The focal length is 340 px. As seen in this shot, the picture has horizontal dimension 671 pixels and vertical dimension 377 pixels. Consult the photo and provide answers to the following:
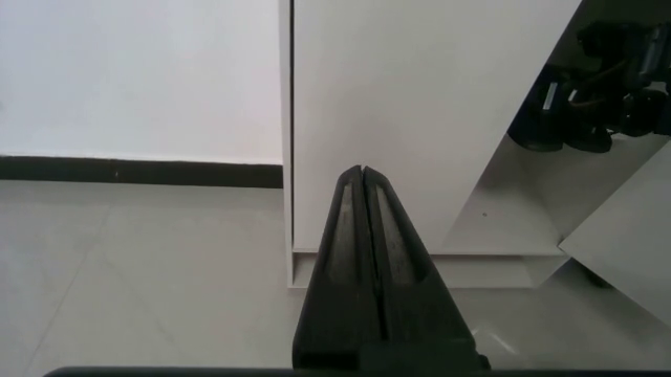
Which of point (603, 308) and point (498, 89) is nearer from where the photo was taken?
point (498, 89)

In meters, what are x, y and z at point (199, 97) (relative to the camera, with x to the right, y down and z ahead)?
(-0.228, -0.161, 0.579)

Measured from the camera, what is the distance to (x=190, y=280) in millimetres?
579

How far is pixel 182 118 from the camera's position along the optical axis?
0.605 m

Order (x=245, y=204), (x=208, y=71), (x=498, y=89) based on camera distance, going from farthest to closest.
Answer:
(x=245, y=204) → (x=208, y=71) → (x=498, y=89)

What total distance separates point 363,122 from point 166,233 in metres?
0.477

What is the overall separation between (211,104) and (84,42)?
0.646 ft

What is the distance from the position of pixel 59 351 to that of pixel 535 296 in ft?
2.585

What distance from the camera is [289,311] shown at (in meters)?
0.561

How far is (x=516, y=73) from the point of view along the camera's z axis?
300 millimetres

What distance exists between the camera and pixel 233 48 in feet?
1.718

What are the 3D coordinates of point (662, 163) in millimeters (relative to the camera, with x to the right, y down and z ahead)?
(384, -33, 393)

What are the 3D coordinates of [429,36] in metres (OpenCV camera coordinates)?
(0.077, -0.126, 0.273)

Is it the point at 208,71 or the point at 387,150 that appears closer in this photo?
the point at 387,150

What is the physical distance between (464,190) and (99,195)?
673mm

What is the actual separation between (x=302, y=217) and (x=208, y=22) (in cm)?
32.2

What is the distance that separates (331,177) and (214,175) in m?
0.387

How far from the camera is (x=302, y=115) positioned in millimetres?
320

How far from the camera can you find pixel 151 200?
2.202ft

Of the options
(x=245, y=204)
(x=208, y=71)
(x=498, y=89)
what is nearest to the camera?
(x=498, y=89)

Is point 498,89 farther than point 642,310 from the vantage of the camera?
No

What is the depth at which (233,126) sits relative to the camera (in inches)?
24.38

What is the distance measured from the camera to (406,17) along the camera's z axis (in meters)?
0.262
